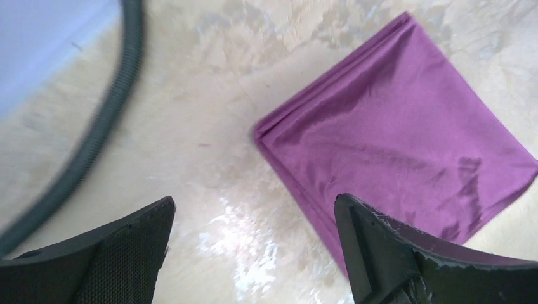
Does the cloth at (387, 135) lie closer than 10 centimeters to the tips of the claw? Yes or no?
No

